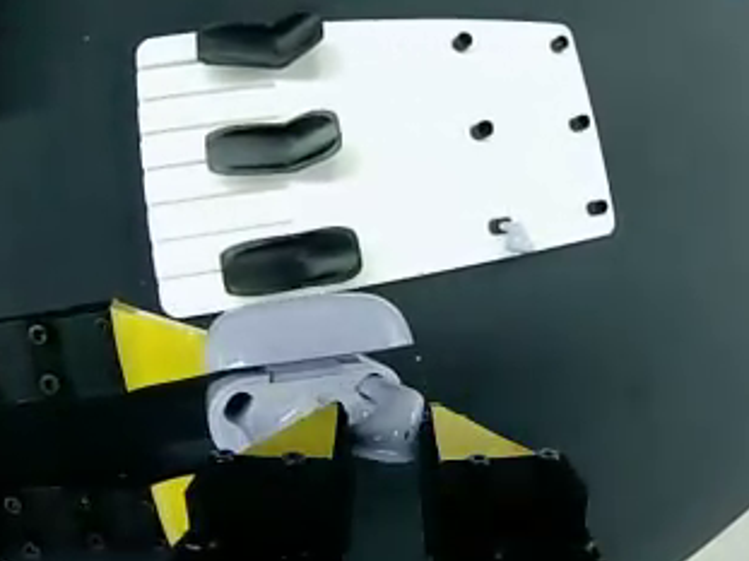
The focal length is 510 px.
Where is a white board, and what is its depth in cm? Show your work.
Position in the image: (413, 179)
Edge pixels: (347, 22), (392, 281)
Apparent size = sqrt((392 - 347)^2 + (281 - 22)^2) = 263 px
Real size ≈ 16.0 cm
Depth = focal length * real size / apparent size = 510 * 16.0 / 263 = 31.0 cm
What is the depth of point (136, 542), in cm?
9.7
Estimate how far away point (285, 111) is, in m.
0.281
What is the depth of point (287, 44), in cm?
25.7
